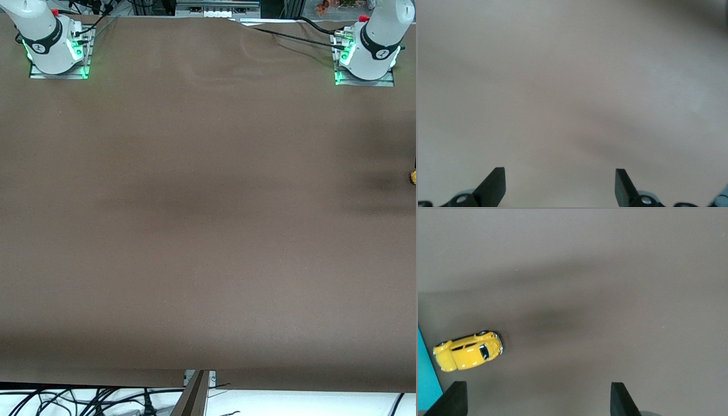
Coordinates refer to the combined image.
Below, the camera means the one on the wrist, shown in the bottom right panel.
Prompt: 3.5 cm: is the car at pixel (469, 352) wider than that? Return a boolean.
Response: true

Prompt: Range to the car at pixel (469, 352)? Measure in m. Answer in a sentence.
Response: In this image, the depth of the car at pixel (469, 352) is roughly 0.376 m.

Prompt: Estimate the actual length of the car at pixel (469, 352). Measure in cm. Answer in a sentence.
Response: Physically, the car at pixel (469, 352) is about 10.9 cm in length.

